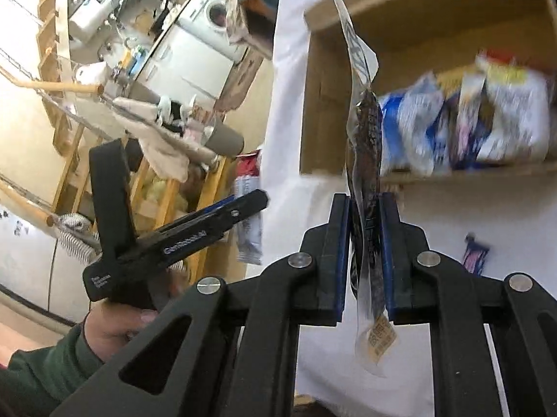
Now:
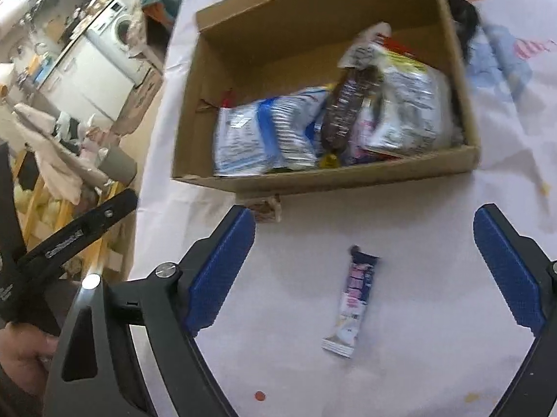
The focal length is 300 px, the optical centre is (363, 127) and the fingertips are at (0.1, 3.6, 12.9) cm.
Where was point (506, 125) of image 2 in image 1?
out of view
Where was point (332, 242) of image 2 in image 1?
[448, 230]
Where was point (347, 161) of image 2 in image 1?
[464, 162]
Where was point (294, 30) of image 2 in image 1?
[403, 26]
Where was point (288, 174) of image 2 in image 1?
[412, 176]
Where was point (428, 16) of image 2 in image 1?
[532, 9]
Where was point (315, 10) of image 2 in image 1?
[423, 8]
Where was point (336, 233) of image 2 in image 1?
[452, 223]
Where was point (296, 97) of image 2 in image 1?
[417, 100]
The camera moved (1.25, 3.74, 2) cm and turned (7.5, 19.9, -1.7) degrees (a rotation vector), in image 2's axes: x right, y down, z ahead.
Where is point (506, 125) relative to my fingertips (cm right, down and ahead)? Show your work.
Same point in image 1: out of view, so can't triangulate
Estimated depth ≈ 26.0 cm
Right of the camera ≈ 13.4 cm
Down from the camera ≈ -0.1 cm
From the fingertips = (right, down, depth) − fingertips = (13.4, -0.1, 26.0) − (0.1, 3.6, 12.9) = (13.3, -3.7, 13.1) cm
Is that point where the fingertips would close? no
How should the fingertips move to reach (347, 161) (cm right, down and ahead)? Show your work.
Same point in image 1: (464, 162)
Lens distortion: small
Corrected for the turn = (464, 162) rotated by (-7.5, -19.9, 1.7) degrees = (356, 201)
Disparity in y = 201 − 161 = 40 px
Pixels from centre = 201 − 127 = 74 px
Depth = (focal length × move down − pixels from centre × move ahead) / disparity = (300 × 3.74 − 74 × 2) / 40 = (1122 − 148) / 40 = 974 / 40 = 24.4 cm
Right of the camera = (x − centre x) × depth / focal length = (347 − 363) × 24.4 / 300 = -1.3 cm
Down from the camera = (y − centre y) × depth / focal length = (161 − 127) × 24.4 / 300 = 2.8 cm
From the fingertips = (right, down, depth) − fingertips = (-1.3, 2.8, 24.4) − (0.1, 3.6, 12.9) = (-1.4, -0.8, 11.5) cm
Is that point where the fingertips would close? no
